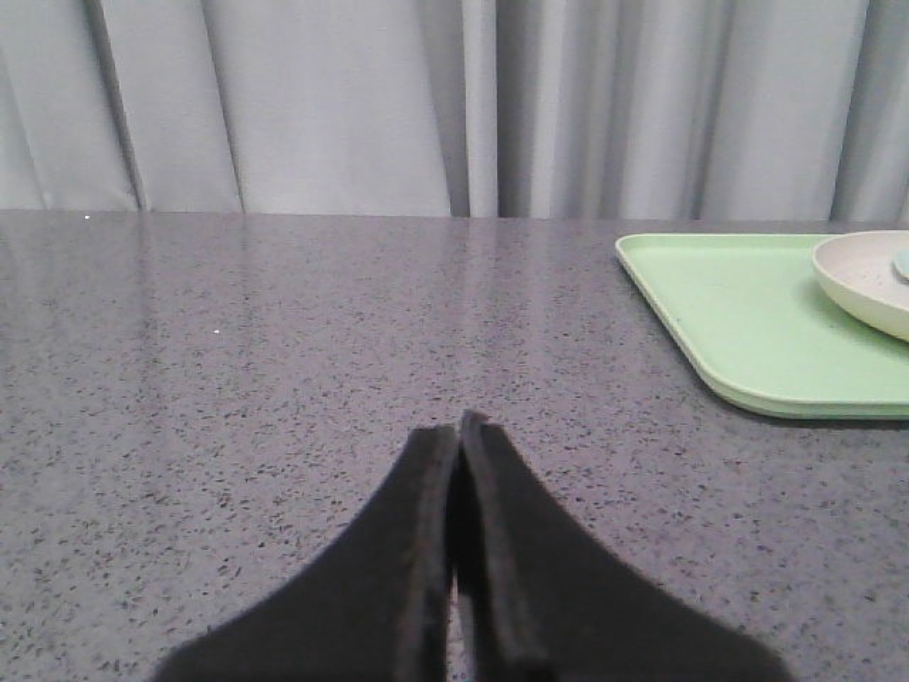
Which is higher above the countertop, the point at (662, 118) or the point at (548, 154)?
point at (662, 118)

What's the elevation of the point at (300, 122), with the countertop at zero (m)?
0.081

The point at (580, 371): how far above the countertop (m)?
0.000

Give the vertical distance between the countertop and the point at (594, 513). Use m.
0.000

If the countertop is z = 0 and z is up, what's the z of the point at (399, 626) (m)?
0.109

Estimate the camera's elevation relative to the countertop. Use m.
0.159

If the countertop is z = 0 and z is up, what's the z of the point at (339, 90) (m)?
0.108

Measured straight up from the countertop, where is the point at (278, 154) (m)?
0.053

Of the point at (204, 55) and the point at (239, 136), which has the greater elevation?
point at (204, 55)

